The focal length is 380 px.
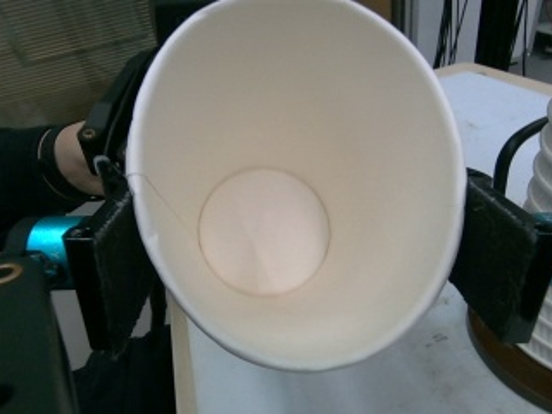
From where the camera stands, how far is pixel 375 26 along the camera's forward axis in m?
0.099

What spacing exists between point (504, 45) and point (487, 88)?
1.003m

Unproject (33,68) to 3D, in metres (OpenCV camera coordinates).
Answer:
(-1.272, -0.729, 1.916)

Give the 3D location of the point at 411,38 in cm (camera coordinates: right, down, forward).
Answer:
(72.0, -89.7, 200.7)

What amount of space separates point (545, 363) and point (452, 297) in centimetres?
7.0

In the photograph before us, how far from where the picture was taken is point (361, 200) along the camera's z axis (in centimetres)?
12.7

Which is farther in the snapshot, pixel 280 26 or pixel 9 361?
pixel 280 26

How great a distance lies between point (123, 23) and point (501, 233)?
236.1 centimetres

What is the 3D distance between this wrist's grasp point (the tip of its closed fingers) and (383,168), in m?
0.033

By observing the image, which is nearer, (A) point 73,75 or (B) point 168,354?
(B) point 168,354

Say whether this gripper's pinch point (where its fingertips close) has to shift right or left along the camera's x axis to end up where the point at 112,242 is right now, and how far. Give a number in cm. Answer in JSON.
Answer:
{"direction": "left", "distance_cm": 4.0}

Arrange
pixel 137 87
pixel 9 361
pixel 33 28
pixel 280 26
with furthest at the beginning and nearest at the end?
pixel 33 28 → pixel 137 87 → pixel 280 26 → pixel 9 361

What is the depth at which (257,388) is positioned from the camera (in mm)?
240

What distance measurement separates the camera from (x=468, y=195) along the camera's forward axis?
94 mm

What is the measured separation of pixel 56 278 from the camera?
2.90 inches

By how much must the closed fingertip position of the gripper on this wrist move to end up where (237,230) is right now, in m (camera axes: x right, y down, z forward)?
(-0.020, 0.003, 0.030)

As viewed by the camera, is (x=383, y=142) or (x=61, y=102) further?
(x=61, y=102)

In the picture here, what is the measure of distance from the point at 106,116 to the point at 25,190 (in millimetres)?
181

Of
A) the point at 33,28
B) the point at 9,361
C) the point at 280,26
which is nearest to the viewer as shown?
the point at 9,361

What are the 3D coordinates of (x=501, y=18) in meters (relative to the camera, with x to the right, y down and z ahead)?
(0.767, -0.645, 1.290)

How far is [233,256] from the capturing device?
0.138 meters

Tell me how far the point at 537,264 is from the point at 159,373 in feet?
1.112

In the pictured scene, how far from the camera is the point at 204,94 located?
102 mm

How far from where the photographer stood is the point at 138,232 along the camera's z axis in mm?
88

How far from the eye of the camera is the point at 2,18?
5.789 ft

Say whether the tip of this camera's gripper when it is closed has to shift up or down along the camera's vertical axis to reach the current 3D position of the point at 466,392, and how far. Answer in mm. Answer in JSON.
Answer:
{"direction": "down", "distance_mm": 100}

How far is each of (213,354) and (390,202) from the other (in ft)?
0.668
